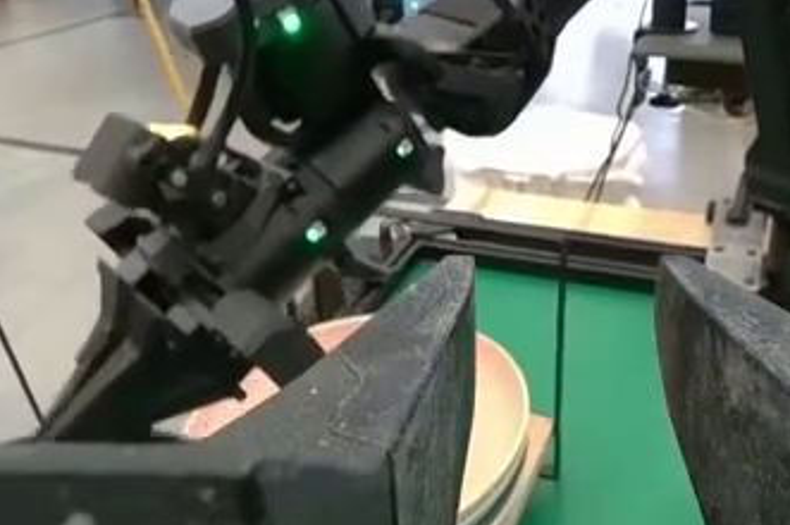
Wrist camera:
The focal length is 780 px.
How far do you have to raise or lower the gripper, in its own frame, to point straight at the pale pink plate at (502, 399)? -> 21.5 centimeters down.
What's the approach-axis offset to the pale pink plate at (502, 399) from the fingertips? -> 26.7 centimeters.
